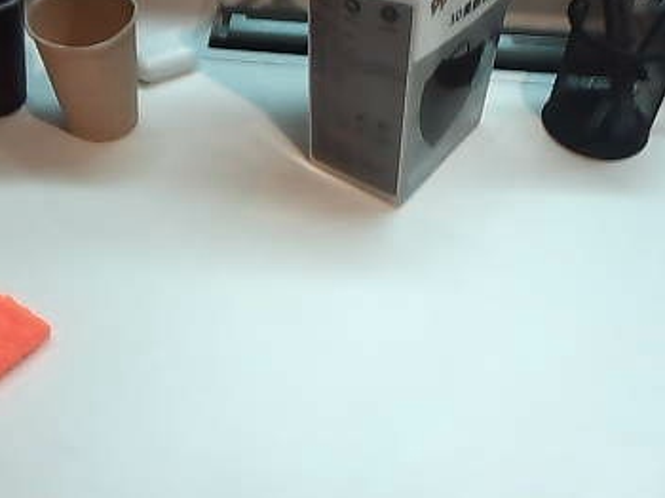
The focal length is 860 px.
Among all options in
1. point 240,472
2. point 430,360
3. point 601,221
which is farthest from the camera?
point 601,221

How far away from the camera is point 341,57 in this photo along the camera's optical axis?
547 millimetres

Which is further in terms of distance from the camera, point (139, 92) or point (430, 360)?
point (139, 92)

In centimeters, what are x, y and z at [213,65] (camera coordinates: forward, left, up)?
(71.2, 9.9, 15.3)

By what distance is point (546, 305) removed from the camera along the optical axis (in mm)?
561

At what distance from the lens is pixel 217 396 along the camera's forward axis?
1.667ft

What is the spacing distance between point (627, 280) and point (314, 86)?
0.248m

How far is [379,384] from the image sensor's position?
0.517m

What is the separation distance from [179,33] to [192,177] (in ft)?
0.507

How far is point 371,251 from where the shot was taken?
1.920 feet

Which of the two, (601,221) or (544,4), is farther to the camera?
(544,4)

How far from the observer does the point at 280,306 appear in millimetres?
552

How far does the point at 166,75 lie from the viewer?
27.22 inches

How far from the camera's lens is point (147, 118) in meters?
0.665

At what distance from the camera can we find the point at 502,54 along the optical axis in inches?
29.04

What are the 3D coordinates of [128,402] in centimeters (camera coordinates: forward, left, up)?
(50.3, 11.7, -8.7)

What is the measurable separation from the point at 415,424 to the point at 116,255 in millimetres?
225

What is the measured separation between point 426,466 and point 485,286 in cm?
13.7

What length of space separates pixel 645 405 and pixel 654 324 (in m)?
0.063

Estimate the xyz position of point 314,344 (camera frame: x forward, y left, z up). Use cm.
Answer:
(53.4, 1.1, -5.9)

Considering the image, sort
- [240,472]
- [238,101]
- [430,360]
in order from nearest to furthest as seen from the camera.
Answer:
1. [240,472]
2. [430,360]
3. [238,101]

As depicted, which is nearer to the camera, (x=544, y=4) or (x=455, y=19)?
(x=455, y=19)

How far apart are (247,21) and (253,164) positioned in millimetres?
183
